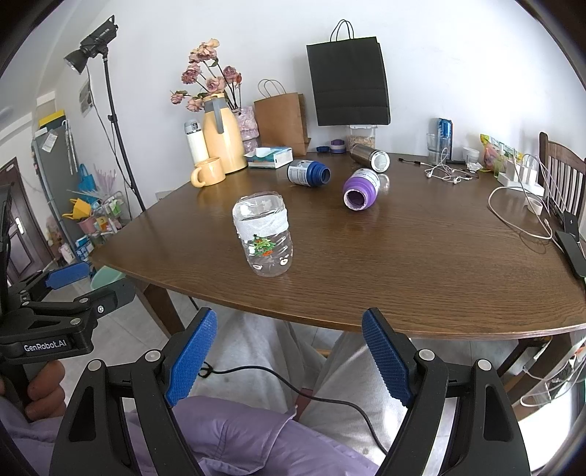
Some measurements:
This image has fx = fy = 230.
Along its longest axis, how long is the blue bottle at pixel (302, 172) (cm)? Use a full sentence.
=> Physically, the blue bottle at pixel (302, 172) is about 10.2 cm in length.
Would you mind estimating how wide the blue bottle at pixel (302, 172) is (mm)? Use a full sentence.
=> Measured across, the blue bottle at pixel (302, 172) comes to 61 mm.
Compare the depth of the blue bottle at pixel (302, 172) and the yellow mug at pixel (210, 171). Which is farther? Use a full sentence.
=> Between the blue bottle at pixel (302, 172) and the yellow mug at pixel (210, 171), the more distant from the lens is the yellow mug.
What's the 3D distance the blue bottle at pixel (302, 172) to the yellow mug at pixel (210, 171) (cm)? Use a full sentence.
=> The blue bottle at pixel (302, 172) and the yellow mug at pixel (210, 171) are 33.5 cm apart.
